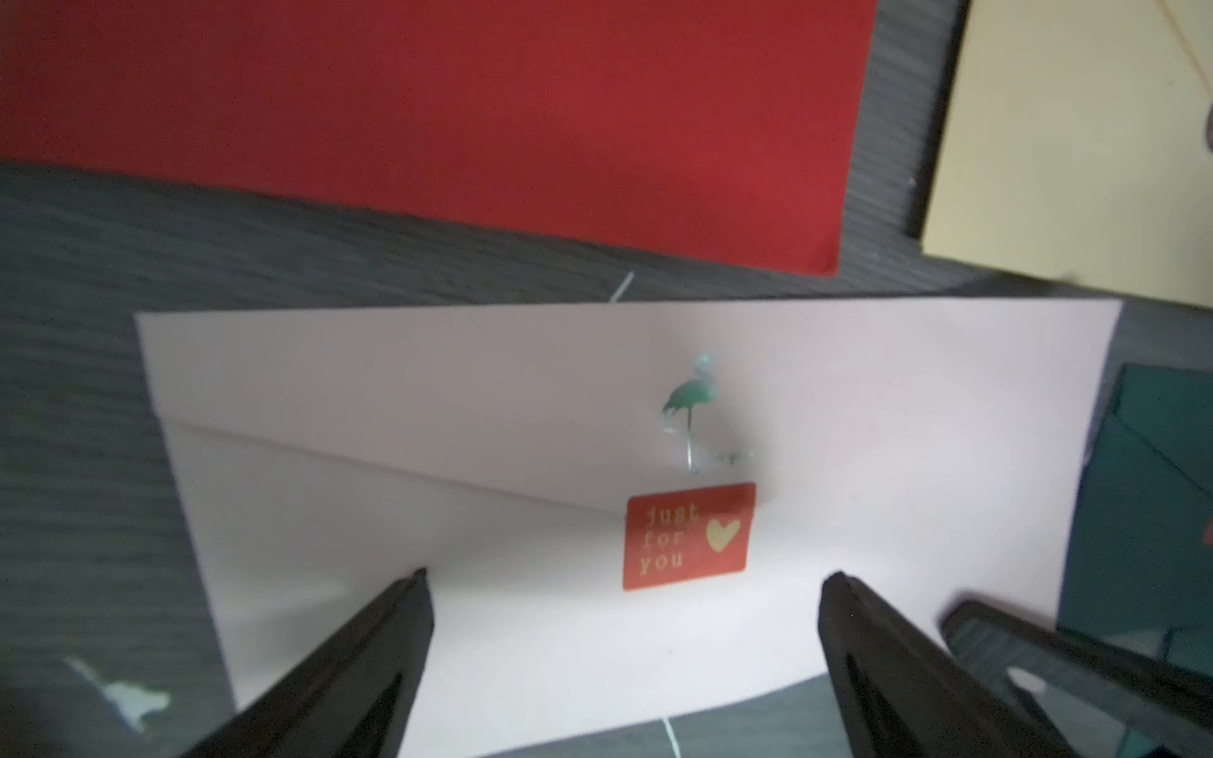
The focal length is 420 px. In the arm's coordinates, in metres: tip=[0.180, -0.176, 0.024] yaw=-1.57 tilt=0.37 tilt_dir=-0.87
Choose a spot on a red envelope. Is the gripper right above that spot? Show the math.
Red envelope: pixel (646, 124)
Going straight down, the gripper lands at: (601, 567)
Gap right in the image: about 0.010 m
Gap up in the image: about 0.095 m
Image right, in the arm's axes = (cos(yaw), sin(yaw)) = (cos(-1.57), sin(-1.57)) = (0.001, -1.000)
Image up, in the arm's axes = (-sin(yaw), cos(yaw)) = (1.000, 0.001)
Move = gap right * image right + gap up * image up = 0.010 * (0.001, -1.000) + 0.095 * (1.000, 0.001) = (0.095, -0.010) m
Target = tip + move = (0.180, -0.176) + (0.095, -0.010) = (0.275, -0.186) m
Distance to move = sqrt(0.095^2 + (-0.010)^2) = 0.096 m
Lined up (within 0.02 m)? 0.096 >= 0.02, so no
